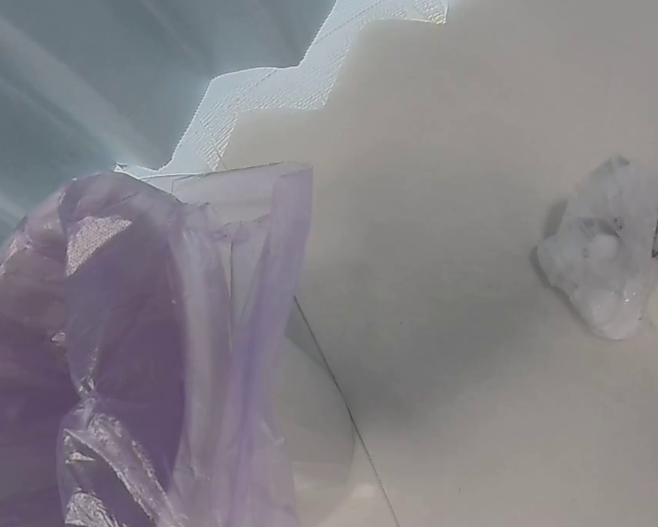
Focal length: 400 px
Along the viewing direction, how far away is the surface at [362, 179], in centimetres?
about 42.8 cm

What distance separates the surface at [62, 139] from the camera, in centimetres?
about 46.5 cm

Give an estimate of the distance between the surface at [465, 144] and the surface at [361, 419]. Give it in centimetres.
about 28.0 cm

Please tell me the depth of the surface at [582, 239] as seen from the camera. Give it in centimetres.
about 28.6 cm

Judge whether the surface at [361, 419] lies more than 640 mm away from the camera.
no

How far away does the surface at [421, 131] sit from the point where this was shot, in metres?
about 0.430 m

